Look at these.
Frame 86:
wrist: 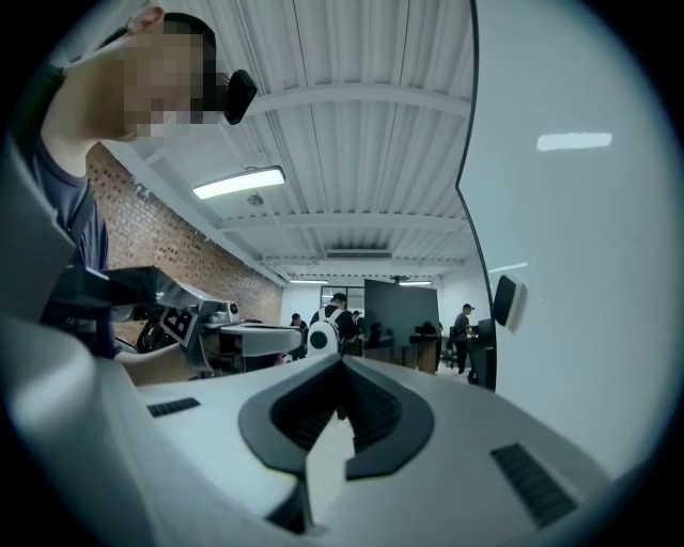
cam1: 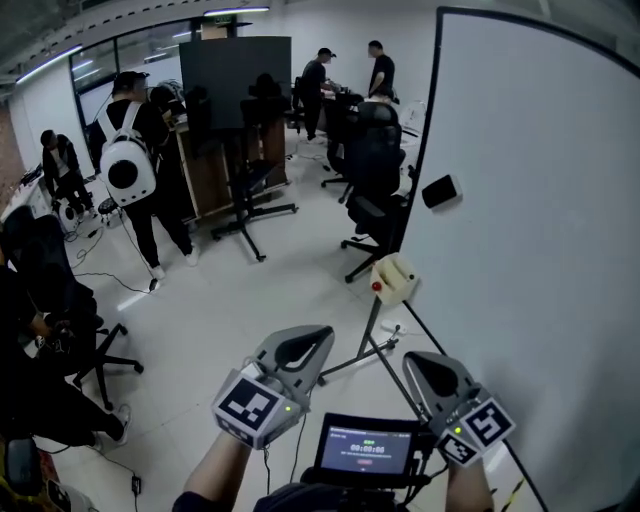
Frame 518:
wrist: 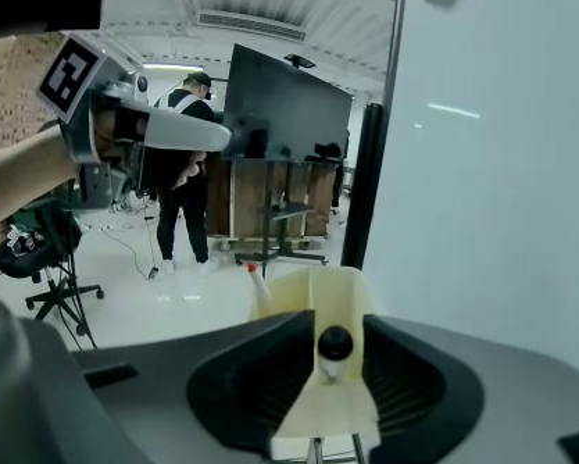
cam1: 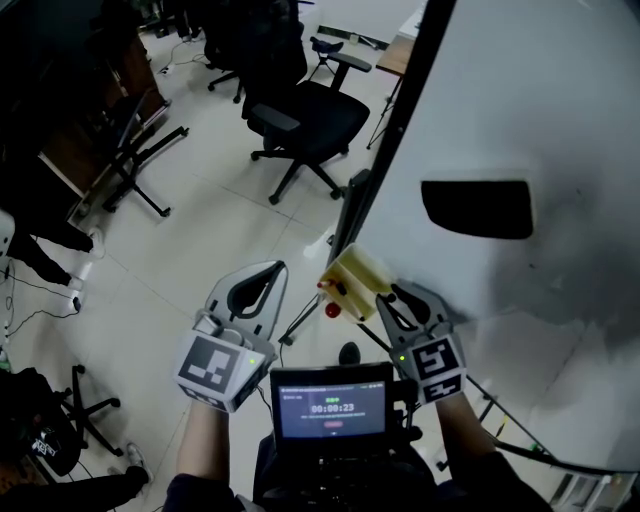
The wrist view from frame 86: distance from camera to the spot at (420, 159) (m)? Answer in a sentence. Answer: The camera sees the spot at (420, 159) at a depth of 1.55 metres.
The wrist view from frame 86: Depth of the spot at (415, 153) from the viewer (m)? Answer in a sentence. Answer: The spot at (415, 153) sits 1.48 metres from the camera.
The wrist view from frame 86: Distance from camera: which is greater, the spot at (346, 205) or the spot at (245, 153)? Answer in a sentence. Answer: Between the spot at (346, 205) and the spot at (245, 153), the object deeper in the scene is the spot at (346, 205).
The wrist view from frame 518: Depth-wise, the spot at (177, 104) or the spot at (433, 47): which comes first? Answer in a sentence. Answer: Weighing the spot at (177, 104) against the spot at (433, 47) for camera distance, the nearer is the spot at (433, 47).
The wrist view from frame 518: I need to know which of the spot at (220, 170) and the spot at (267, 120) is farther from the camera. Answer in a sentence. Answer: Between the spot at (267, 120) and the spot at (220, 170), the one that lies farther from the camera is the spot at (220, 170).
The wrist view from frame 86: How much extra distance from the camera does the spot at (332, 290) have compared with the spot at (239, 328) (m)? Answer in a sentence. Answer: From the camera, the spot at (332, 290) is more distant than the spot at (239, 328) by 4.41 metres.
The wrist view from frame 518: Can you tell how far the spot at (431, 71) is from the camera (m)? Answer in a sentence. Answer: The picture puts the spot at (431, 71) at a depth of 0.09 metres.
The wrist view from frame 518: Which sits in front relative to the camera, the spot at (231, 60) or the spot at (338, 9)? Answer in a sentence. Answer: Looking at the spot at (231, 60) and the spot at (338, 9), the camera sits closer to the spot at (231, 60).
